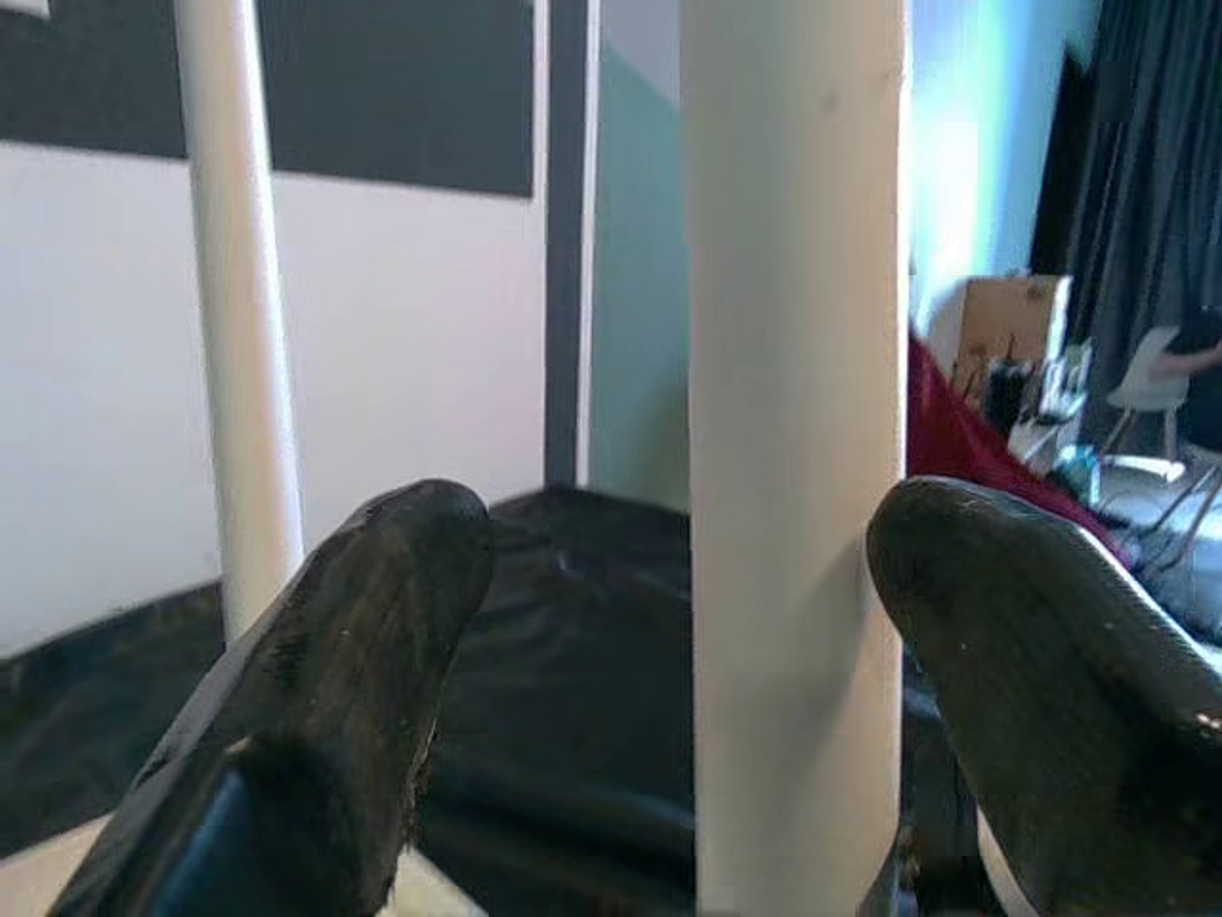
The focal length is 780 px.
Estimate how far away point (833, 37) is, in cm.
8.9
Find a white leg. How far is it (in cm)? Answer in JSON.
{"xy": [791, 81], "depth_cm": 8.9}
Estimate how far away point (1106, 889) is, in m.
0.061
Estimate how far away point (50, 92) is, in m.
0.492
